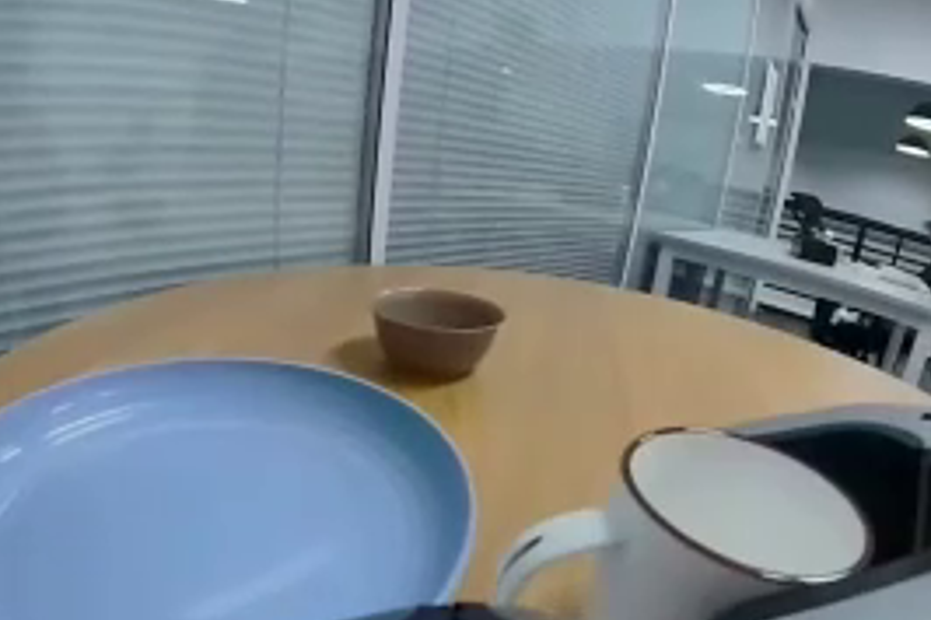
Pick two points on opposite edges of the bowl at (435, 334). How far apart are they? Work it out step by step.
Actual size ≈ 9.2 cm
Opposite edges: (376, 332), (495, 332)
Size in pixels = 495 - 376 = 119 px
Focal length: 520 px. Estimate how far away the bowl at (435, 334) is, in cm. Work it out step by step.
Depth = focal length × actual size / size in pixels = 520 × 9.2 / 119 = 40.2 cm
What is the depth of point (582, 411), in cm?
39.4
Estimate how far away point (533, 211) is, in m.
1.21
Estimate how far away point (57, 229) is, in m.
0.52
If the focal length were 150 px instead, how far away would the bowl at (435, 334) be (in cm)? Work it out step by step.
Depth = focal length × actual size / size in pixels = 150 × 9.2 / 119 = 11.6 cm
